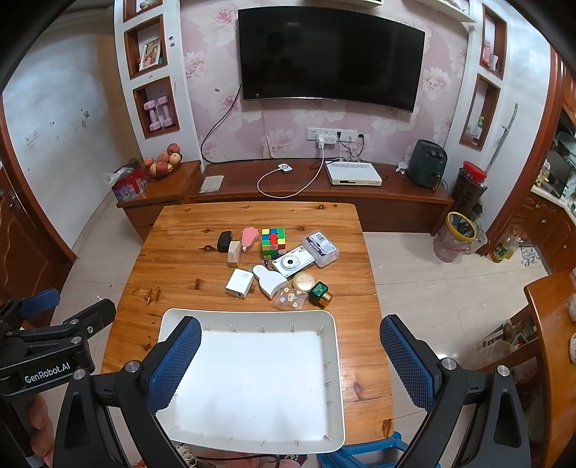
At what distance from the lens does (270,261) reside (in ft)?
1.728

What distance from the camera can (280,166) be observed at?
1.321m

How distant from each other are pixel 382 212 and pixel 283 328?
1.152 metres

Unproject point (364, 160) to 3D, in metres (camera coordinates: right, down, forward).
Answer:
(0.517, -0.668, 1.415)

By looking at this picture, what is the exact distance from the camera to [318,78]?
0.931 m

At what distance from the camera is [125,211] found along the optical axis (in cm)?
105.4

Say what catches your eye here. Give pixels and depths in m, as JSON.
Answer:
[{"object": "colour cube", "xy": [274, 243], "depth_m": 0.494}, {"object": "white tray", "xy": [333, 360], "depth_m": 0.327}]

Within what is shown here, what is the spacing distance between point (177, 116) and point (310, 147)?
877mm

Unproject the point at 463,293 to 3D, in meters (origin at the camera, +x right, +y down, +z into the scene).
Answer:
(1.151, 0.264, 1.139)

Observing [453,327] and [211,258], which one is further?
[453,327]

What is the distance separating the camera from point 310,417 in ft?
1.019

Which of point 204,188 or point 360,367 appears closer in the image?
point 360,367

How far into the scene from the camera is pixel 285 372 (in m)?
0.367

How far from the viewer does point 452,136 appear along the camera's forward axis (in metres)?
1.090

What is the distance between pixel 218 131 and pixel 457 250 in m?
1.750

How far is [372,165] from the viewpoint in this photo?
51.60 inches

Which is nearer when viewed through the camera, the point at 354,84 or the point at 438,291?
the point at 354,84

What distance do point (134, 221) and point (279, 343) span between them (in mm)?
1261
